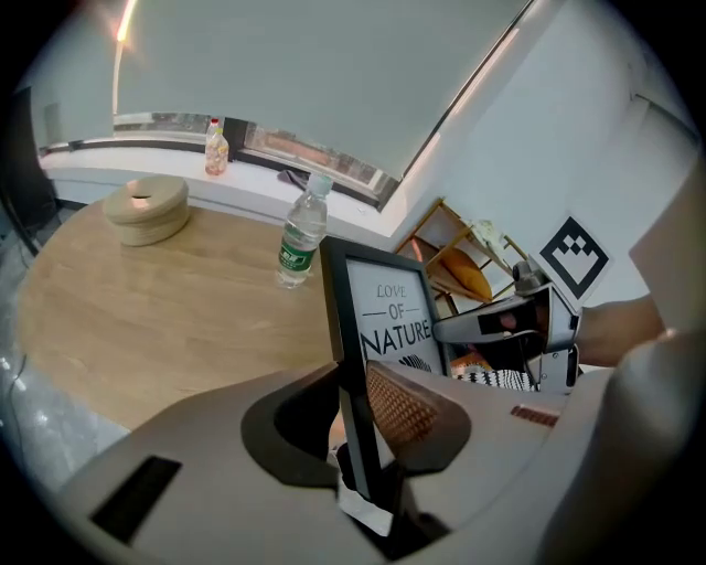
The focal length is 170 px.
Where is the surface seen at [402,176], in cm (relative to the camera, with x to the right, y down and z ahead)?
(27.4, -59.9, 84.4)

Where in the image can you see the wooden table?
(132, 313)

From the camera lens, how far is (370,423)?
3.83 inches

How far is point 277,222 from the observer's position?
30.16 inches

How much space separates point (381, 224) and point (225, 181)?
2.799 feet

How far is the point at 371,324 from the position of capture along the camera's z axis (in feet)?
0.42

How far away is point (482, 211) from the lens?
79.6 cm

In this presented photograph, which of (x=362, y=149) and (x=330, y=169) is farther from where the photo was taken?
(x=330, y=169)

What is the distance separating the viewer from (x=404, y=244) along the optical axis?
0.93m

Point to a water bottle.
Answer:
(299, 235)

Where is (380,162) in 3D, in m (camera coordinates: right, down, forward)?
(0.140, -0.636, 0.785)

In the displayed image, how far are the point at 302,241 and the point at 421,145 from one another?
90.6 centimetres

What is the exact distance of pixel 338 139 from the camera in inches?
26.87

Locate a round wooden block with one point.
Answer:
(147, 208)

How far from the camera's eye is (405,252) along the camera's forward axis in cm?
98.5

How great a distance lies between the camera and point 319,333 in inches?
12.75

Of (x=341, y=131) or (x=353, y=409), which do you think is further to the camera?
(x=341, y=131)

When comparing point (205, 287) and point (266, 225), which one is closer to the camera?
point (205, 287)

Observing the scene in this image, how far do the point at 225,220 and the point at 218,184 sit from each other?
0.41 m

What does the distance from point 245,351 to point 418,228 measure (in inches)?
36.01
